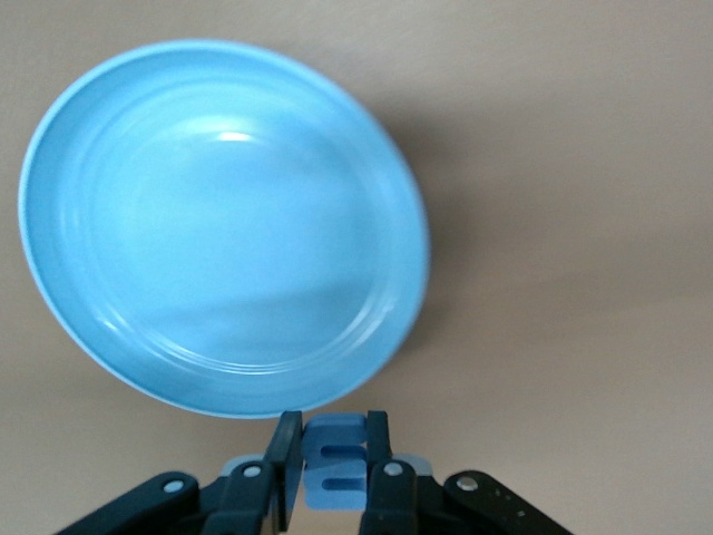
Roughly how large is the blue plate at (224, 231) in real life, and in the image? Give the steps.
Real size: about 19.5 cm
Edges: (47, 111), (398, 345)
Apparent size = sqrt((398 - 47)^2 + (345 - 111)^2) = 422 px
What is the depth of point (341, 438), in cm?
15.0
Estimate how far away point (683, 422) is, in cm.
29.2
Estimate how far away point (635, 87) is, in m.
0.206
